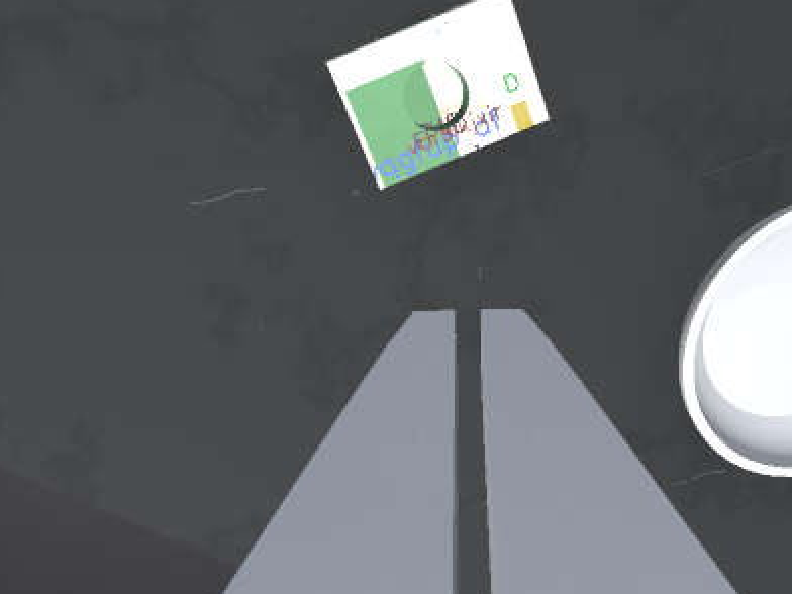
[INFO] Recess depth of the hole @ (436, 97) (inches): 0.5
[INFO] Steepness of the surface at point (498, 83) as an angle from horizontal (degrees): 0
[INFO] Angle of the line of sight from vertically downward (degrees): 21
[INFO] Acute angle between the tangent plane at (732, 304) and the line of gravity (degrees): 90
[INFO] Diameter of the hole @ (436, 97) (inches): 1.0
